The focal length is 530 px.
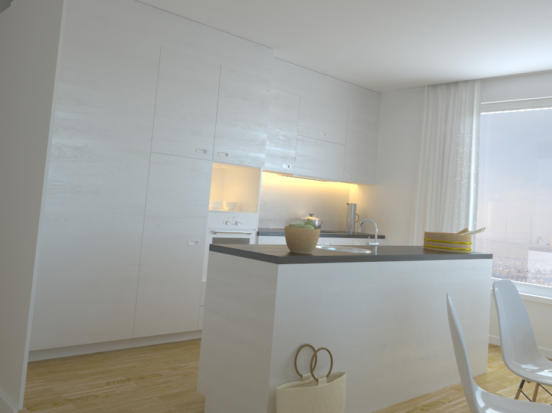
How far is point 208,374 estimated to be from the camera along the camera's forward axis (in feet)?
10.1

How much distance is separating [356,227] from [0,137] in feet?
14.4

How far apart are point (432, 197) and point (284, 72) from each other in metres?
2.13

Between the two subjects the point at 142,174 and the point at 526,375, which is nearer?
the point at 526,375

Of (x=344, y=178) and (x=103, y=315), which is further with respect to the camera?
(x=344, y=178)

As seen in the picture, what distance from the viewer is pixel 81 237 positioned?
12.6 feet

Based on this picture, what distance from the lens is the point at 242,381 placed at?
2.84 meters

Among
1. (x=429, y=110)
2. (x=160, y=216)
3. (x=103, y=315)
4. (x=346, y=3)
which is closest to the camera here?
(x=346, y=3)

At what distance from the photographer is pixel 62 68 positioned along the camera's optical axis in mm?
3663

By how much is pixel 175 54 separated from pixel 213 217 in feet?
4.67

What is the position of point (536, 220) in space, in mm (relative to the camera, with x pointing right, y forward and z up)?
(2549, 5157, -136)

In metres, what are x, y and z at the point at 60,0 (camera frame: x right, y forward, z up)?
(-1.14, 2.73, 1.09)

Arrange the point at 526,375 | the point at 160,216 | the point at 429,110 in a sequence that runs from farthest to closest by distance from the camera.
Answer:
the point at 429,110, the point at 160,216, the point at 526,375

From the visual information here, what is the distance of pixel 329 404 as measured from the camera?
2.79m

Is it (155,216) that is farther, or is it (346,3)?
(155,216)

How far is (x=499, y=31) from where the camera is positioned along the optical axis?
4.02 metres

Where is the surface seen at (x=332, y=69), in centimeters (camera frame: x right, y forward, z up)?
(60, 554, 147)

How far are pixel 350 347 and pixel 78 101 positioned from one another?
8.22ft

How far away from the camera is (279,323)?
2724 mm

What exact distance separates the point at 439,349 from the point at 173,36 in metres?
3.15

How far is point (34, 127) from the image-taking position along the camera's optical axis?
2866 mm

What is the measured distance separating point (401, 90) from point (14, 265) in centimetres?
476

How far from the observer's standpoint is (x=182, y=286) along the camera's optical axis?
14.6 feet
